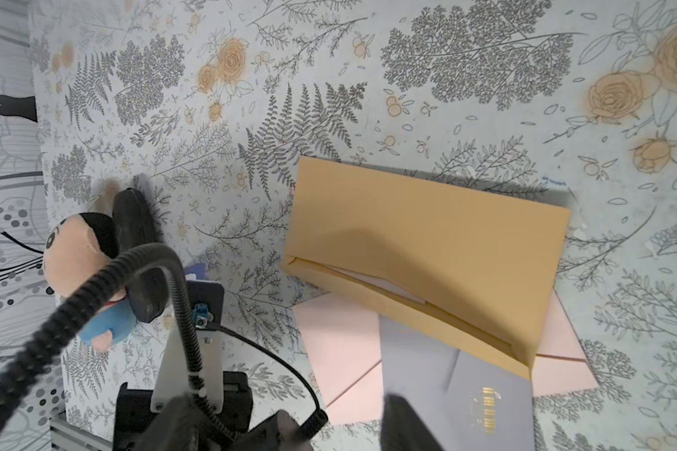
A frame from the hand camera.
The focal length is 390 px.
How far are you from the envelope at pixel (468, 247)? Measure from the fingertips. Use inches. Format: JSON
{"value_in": 9.2}
